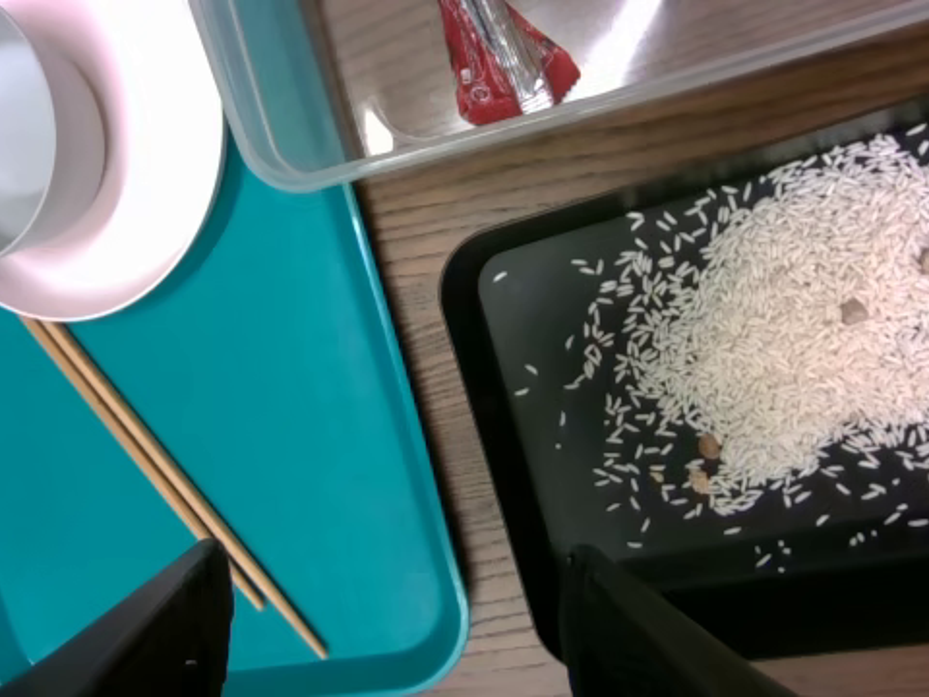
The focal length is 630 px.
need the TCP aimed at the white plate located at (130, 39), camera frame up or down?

Up

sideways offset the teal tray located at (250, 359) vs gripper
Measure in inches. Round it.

Left 3 inches

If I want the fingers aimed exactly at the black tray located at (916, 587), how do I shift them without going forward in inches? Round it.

Right 8 inches, down 5 inches

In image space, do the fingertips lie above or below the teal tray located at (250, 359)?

Below

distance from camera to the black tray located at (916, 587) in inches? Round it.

Around 10 inches

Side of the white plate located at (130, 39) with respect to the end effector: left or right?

Left

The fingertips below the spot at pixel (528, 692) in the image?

No

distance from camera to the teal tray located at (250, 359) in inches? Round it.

Around 12 inches

